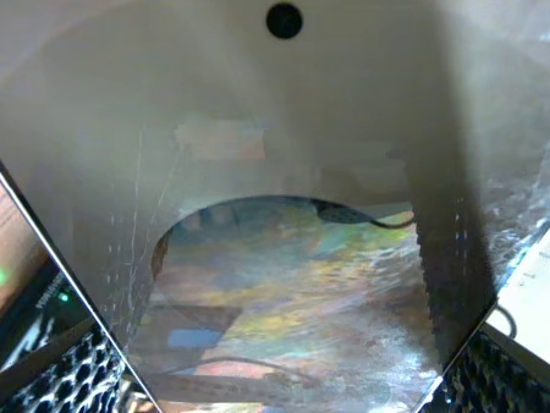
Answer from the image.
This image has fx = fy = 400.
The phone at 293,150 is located 0.056 meters from the end effector's fingertips.
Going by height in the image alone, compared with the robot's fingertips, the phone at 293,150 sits higher.
